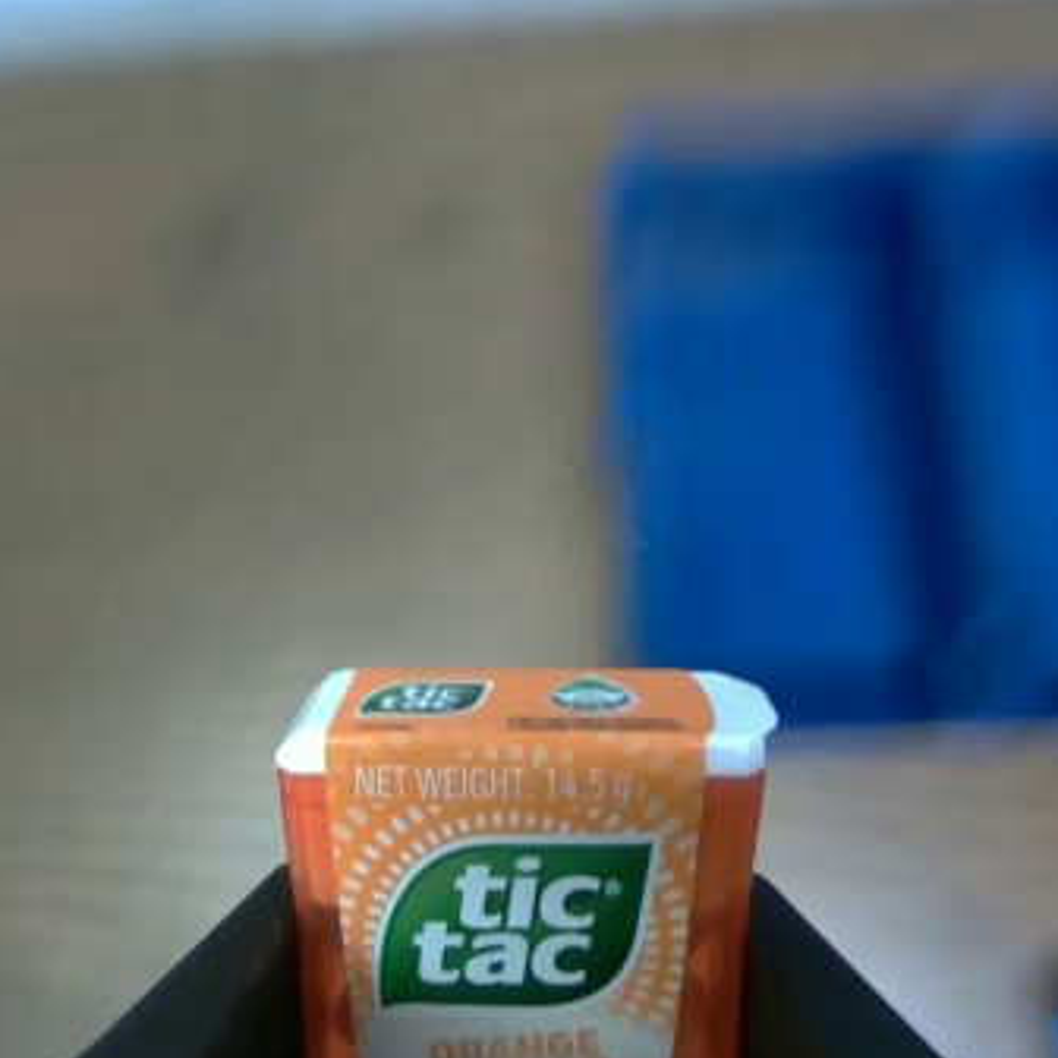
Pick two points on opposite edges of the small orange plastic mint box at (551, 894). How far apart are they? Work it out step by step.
Physical size ≈ 3.5 cm
Endpoints: (297, 894), (747, 894)
Size in pixels = 747 − 297 = 450 px
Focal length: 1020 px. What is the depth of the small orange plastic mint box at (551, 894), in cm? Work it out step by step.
Distance from the camera = focal length × physical size / size in pixels = 1020 × 3.5 / 450 = 7.9 cm
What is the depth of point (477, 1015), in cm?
8.0
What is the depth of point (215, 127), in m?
0.39
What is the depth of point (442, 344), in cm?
36.7
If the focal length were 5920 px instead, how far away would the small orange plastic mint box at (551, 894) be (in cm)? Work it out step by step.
Distance from the camera = focal length × physical size / size in pixels = 5920 × 3.5 / 450 = 46.0 cm
